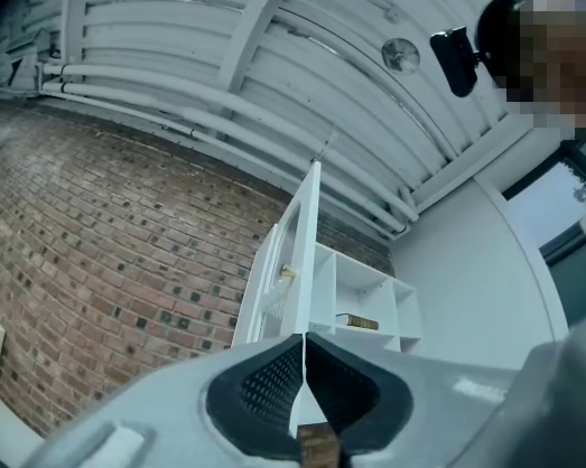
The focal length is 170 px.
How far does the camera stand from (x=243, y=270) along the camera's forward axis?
81.8 centimetres

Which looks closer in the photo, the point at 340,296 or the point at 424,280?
the point at 340,296

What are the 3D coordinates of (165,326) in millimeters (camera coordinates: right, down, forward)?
(-515, 351, 534)

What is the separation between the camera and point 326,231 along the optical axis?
1.283m

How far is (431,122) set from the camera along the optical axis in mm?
963

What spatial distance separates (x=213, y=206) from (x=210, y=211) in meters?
0.039

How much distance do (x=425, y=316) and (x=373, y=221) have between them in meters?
0.917

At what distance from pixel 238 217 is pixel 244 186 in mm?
283

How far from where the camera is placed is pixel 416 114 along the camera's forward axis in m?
0.977

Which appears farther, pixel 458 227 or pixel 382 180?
pixel 382 180

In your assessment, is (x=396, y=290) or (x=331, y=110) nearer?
(x=396, y=290)

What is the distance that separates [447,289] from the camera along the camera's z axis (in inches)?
37.12

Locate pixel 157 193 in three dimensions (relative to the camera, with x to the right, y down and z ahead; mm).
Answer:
(-747, -237, 809)

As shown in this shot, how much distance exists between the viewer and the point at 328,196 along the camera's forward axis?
1.262 meters

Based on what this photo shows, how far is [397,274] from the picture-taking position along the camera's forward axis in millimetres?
1431

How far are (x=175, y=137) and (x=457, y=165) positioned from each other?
231.1 cm

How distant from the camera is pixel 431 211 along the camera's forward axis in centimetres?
133.1

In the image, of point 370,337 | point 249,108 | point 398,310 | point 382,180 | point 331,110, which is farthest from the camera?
point 382,180

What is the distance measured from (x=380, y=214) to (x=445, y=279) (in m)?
0.744

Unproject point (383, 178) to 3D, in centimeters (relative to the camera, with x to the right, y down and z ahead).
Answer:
(85.5, -54.7, 146.6)

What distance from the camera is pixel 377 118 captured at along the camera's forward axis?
1087 mm

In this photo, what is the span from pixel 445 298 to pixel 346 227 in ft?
3.259

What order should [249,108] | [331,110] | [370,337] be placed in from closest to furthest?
1. [370,337]
2. [249,108]
3. [331,110]
